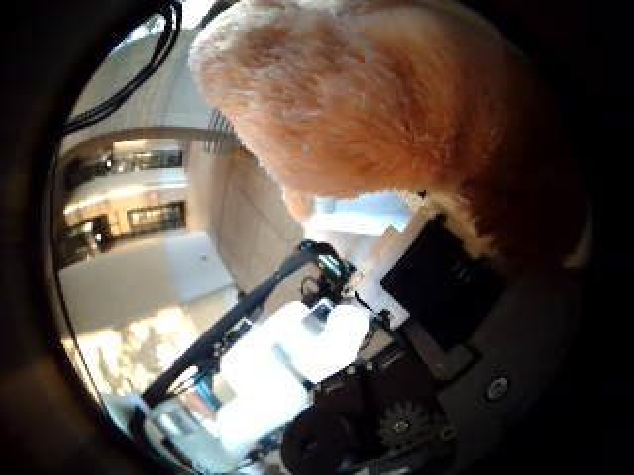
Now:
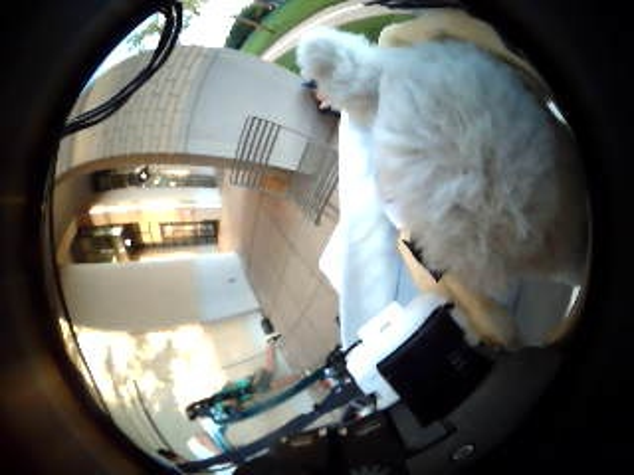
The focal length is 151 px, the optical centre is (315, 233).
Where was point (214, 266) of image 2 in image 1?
[185, 246]
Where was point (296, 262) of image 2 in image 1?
[266, 229]
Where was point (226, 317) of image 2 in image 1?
[203, 295]
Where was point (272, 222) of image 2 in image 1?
[241, 194]
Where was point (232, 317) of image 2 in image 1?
[209, 295]
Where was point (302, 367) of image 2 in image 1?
hidden
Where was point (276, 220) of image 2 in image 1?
[244, 191]
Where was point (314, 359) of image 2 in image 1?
hidden
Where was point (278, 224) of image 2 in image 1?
[247, 195]
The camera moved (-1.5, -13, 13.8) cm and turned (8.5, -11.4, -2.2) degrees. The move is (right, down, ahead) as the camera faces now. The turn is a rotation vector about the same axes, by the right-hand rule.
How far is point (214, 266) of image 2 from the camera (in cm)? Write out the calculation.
Match in image 1: (185, 246)
Lens distortion: too large to triangulate
Depth by eye: about 329.2 cm
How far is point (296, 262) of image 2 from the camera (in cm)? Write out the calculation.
Match in image 1: (266, 229)
Lens distortion: small
Without the rotation = (266, 229) rotated by (-8.5, 11.4, 2.2) degrees = (297, 250)
Shift in y = 250 - 262 = -12 px
Pixels from centre = 250 - 233 = 17 px
Depth = (focal length * move down - pixels from centre * move ahead) / shift = (151 * (-13) - 17 * 13.8) / (-12) = (-1963 - 234.6) / (-12) = -2197.6 / (-12) = 183.1 cm
